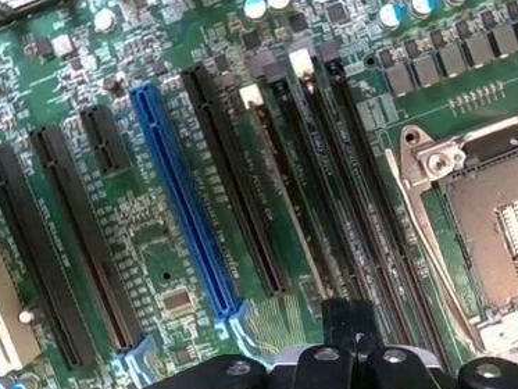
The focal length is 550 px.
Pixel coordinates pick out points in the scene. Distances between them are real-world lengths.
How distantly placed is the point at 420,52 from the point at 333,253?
3.26 inches

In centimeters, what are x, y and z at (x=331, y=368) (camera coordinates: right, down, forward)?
(1.4, 3.3, 10.6)

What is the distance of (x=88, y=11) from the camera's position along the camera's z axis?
0.21 m

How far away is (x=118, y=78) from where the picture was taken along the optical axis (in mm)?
212

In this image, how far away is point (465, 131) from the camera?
0.20m

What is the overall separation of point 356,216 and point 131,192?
0.09 metres

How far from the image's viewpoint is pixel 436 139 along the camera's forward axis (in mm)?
202

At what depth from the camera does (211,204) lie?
214mm

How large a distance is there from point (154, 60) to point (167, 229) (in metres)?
0.07

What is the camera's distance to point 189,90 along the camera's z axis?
20.1 cm

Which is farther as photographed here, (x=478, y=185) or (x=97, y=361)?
(x=97, y=361)

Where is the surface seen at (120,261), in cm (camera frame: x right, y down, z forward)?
(-5.4, 2.6, 22.1)

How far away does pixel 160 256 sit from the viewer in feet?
0.72

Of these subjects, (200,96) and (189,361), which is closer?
(200,96)

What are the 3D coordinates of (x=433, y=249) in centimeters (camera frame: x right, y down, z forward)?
(6.7, 2.1, 20.6)

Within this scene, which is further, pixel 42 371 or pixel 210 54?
pixel 42 371

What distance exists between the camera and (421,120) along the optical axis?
0.662ft

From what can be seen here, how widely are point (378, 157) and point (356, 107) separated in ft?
0.07

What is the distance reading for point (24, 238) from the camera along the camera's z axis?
214 millimetres

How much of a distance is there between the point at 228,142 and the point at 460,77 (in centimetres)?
9.0

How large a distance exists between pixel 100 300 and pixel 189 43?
10.2 centimetres
